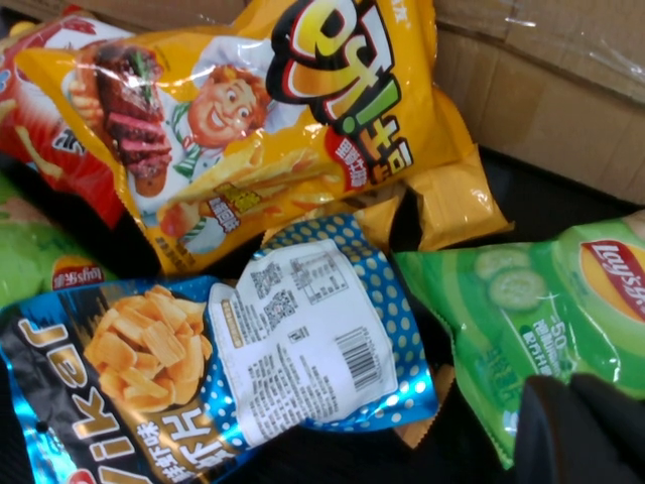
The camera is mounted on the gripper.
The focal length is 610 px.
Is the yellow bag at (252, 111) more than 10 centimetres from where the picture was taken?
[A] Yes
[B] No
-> [A]
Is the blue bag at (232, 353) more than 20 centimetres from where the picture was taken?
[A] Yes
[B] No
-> [A]
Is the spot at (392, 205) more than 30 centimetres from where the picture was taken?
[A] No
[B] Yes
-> [B]
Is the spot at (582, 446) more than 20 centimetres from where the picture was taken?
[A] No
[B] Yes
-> [A]
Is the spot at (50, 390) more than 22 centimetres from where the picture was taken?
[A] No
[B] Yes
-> [B]
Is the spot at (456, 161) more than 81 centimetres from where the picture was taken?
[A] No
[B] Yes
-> [A]
